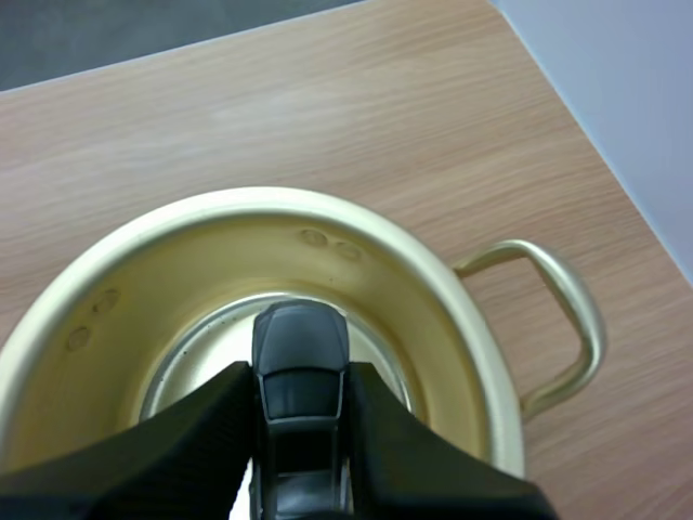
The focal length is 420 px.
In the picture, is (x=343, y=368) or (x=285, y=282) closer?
(x=343, y=368)

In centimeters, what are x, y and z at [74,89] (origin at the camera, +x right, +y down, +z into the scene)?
(-16.9, -10.7, 25.5)

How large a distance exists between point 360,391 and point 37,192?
0.23 metres

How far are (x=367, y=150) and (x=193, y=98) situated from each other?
112mm

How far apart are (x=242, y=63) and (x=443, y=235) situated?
0.553 feet

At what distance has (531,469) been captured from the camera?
18.7 cm

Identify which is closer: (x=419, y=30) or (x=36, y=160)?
(x=36, y=160)

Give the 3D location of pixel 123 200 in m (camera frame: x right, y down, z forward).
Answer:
(-0.124, -0.035, 0.229)

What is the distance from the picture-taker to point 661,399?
7.85 inches

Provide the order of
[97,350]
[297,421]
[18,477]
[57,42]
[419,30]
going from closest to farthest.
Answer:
[18,477], [297,421], [97,350], [419,30], [57,42]

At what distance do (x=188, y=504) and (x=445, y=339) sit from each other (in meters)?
0.10

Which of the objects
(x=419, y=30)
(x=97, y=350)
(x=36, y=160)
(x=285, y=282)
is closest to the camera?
(x=97, y=350)

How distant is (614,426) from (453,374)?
10.4cm

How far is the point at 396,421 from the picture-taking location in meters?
0.08

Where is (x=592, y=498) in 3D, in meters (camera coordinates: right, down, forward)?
(0.108, 0.104, 0.184)

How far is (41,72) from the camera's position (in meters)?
1.22

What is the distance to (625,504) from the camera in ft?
0.60

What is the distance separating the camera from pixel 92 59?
124.4 cm

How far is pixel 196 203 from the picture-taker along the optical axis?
15.5 cm

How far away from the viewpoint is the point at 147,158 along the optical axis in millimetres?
239

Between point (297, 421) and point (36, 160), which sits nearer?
point (297, 421)

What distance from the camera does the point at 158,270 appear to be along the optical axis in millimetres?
164

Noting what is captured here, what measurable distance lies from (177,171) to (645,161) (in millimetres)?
256
